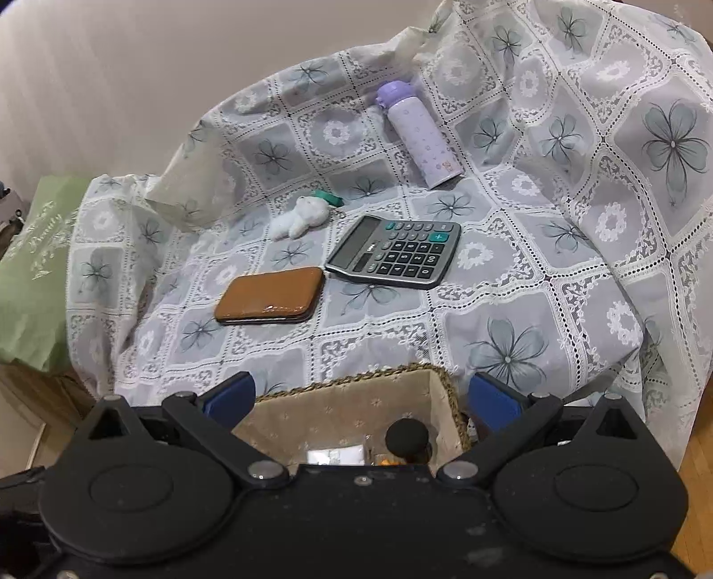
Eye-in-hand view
<question>How far into the scene is point 301,160, counting from the camera?</question>
<answer>540mm.</answer>
<question>Which is nearer to us in this shot, point 473,352 or point 409,84?</question>
<answer>Point 473,352.</answer>
<question>Compute the norm of the vector from point 473,352 to point 103,390.</question>
<answer>554mm.</answer>
<question>depth from camera for point 342,216</question>
<answer>539mm.</answer>
<question>I'd like the distance from the camera to point 93,277.</question>
<answer>429mm.</answer>
<question>How far away does point 103,390 sit from the point where this was shot?</question>
<answer>409mm.</answer>
<question>Looking at this photo, what's the depth of point 653,278?</question>
<answer>212mm.</answer>
